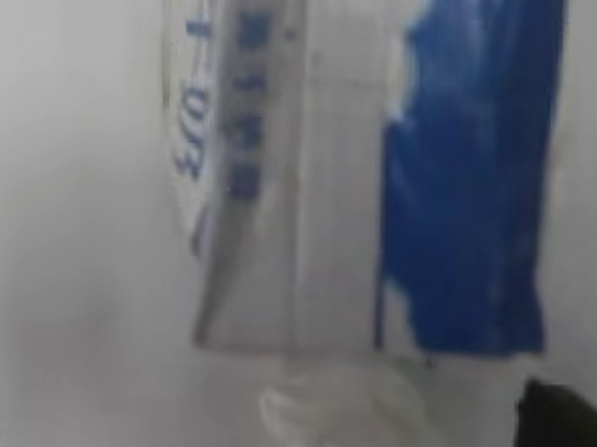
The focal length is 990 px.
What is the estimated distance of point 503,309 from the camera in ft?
0.337

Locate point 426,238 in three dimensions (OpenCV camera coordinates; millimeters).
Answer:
(13, 2, 101)

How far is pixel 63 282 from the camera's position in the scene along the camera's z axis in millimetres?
205

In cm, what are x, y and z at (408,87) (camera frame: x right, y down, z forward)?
(1.1, -1.3, 9.8)

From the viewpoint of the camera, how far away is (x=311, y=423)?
0.195m

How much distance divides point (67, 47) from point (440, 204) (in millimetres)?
117

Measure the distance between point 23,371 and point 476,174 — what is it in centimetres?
13.7

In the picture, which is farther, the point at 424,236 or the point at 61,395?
the point at 61,395

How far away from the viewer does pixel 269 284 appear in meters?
0.103

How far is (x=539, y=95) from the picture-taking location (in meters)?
0.099

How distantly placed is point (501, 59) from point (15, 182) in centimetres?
12.9

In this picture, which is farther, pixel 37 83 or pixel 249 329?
pixel 37 83

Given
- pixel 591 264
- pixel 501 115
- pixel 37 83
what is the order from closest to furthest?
pixel 501 115, pixel 37 83, pixel 591 264

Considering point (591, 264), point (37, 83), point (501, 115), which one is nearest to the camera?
point (501, 115)

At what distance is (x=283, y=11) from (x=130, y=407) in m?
0.135

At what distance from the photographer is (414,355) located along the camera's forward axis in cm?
10.4

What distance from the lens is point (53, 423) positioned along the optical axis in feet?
0.694

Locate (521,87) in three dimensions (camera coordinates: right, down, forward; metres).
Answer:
(0.022, -0.013, 0.098)

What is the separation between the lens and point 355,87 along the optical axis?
0.098 m

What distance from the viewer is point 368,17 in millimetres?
97

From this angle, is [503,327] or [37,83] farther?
[37,83]
